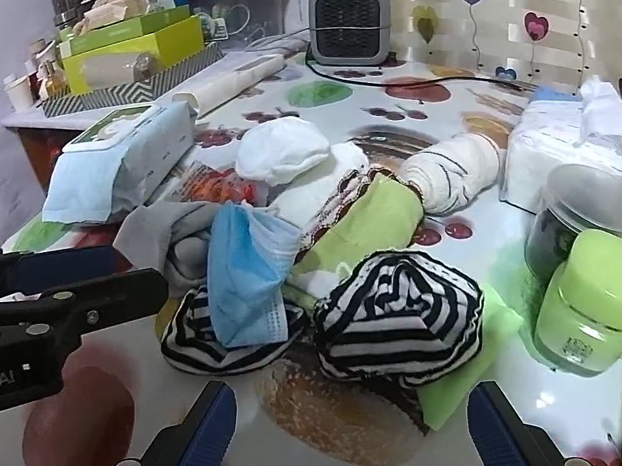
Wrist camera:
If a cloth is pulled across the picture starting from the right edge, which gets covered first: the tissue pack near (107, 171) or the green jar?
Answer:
the green jar
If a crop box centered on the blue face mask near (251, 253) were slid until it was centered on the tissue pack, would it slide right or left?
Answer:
left
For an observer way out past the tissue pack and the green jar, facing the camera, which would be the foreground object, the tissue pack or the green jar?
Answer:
the tissue pack
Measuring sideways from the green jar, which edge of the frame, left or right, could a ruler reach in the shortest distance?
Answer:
right
